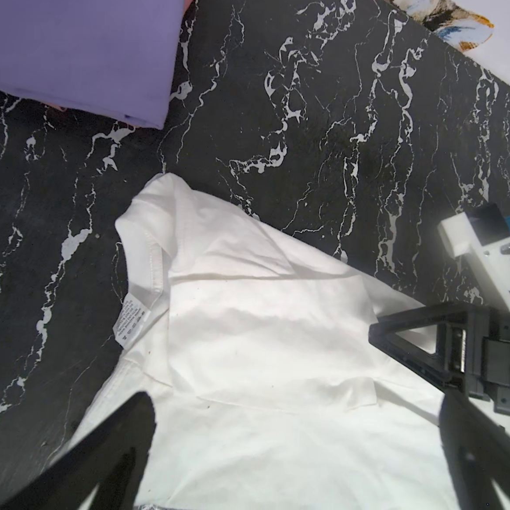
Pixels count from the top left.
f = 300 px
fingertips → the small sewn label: 7.2 inches
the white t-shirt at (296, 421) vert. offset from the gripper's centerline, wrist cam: down by 6.8 inches
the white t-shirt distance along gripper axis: 4.3 inches
